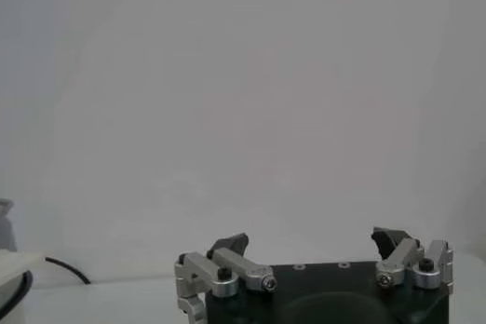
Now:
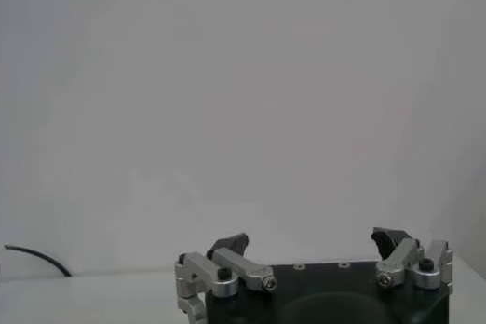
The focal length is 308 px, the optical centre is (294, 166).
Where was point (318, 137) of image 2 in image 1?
[331, 140]
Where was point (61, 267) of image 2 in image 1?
[81, 275]
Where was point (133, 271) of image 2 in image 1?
[151, 277]
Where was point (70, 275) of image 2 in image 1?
[89, 282]
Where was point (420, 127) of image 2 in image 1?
[431, 127]
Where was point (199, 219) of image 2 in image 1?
[215, 224]
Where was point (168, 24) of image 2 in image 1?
[180, 34]
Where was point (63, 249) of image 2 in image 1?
[83, 258]
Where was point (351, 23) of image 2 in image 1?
[360, 27]
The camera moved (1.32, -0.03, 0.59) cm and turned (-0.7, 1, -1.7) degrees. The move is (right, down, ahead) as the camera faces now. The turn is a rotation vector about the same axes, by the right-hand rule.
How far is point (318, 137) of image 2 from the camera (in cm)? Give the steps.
Match in image 1: (331, 140)
Lens distortion: small
With the camera's turn undone = (331, 140) rotated by (0.7, -1, 1.7) degrees = (326, 137)
Parallax in x = 326 - 318 = 8 px, too small to triangulate
Depth ≈ 52.5 cm
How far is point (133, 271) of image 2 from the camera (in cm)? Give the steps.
Match in image 1: (151, 277)
Lens distortion: small
With the camera's turn undone = (151, 277) rotated by (0.7, -1, 1.7) degrees = (142, 269)
Parallax in x = 142 - 133 = 9 px, too small to triangulate
Depth ≈ 57.5 cm
